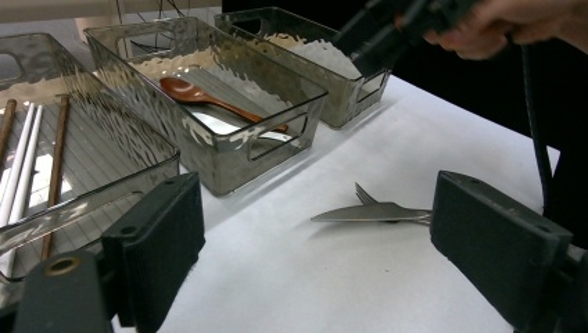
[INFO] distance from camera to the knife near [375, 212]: 0.29 meters
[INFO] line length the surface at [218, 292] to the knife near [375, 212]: 0.16 meters
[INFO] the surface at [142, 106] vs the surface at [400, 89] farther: the surface at [400, 89]
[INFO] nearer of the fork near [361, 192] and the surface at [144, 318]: the surface at [144, 318]
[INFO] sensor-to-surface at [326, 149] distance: 0.38 meters
